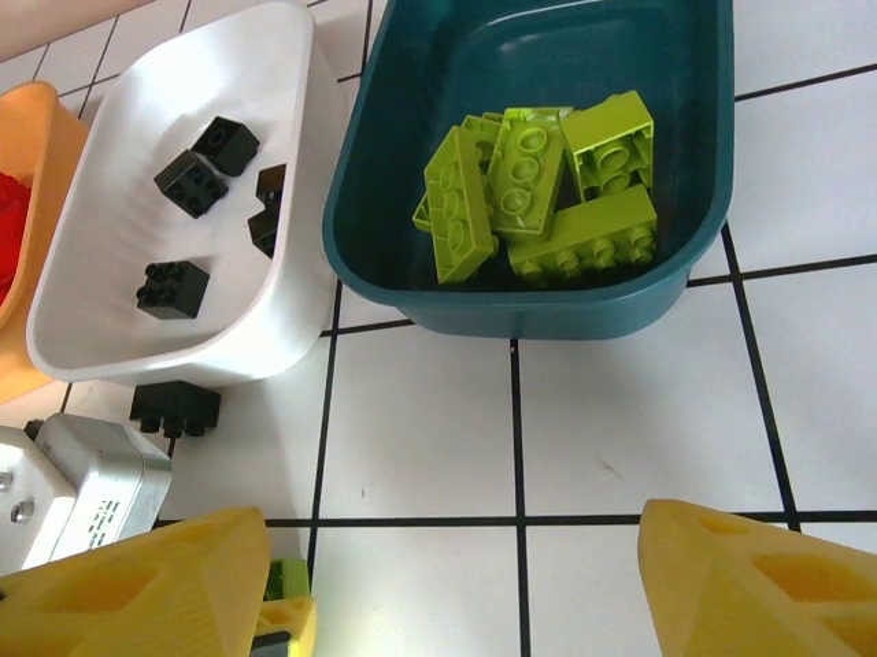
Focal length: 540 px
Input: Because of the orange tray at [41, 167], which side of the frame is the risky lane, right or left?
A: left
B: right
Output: A
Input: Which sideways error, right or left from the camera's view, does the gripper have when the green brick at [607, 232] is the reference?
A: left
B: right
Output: A
